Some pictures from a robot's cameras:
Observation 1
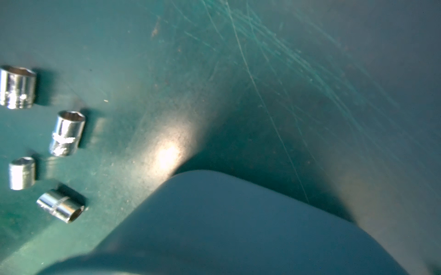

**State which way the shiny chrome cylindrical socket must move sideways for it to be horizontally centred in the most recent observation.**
Right

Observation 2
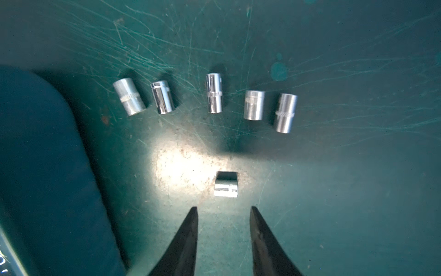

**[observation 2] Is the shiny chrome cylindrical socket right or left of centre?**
Right

